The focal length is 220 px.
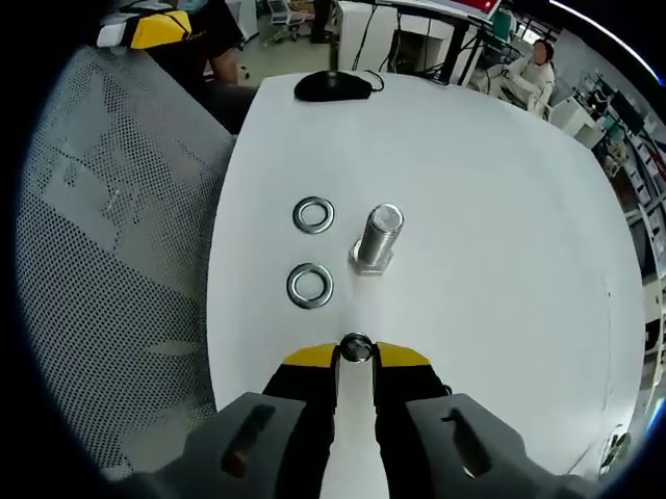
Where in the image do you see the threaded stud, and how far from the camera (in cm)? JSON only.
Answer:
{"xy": [377, 238], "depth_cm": 12.0}

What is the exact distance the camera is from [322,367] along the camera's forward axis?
0.077 metres

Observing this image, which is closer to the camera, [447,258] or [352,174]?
[447,258]

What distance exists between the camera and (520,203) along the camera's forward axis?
0.215 meters

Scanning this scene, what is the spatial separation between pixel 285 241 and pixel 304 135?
13.5cm

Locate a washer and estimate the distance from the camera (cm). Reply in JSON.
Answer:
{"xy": [356, 348], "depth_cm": 11.8}

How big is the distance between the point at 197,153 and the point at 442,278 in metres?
0.276

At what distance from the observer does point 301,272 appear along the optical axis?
6.55 inches

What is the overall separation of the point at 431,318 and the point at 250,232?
0.167 meters

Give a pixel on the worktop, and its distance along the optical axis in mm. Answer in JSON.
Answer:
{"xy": [500, 229], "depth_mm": 196}

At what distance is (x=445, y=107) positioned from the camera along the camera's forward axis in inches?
11.05

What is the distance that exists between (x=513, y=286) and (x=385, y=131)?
0.739 feet

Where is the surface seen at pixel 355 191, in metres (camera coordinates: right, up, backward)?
(0.007, 0.051, -0.199)

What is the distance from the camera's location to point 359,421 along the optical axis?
0.126m

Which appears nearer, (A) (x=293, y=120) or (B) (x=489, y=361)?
(B) (x=489, y=361)

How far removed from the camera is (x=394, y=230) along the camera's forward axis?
0.367 feet

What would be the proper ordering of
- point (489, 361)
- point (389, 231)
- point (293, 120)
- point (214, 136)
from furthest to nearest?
point (293, 120) > point (214, 136) > point (489, 361) > point (389, 231)

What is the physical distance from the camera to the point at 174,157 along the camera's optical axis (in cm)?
15.4

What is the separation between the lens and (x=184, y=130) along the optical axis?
0.160 meters

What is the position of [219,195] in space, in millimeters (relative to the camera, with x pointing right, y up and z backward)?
(-149, 60, -219)
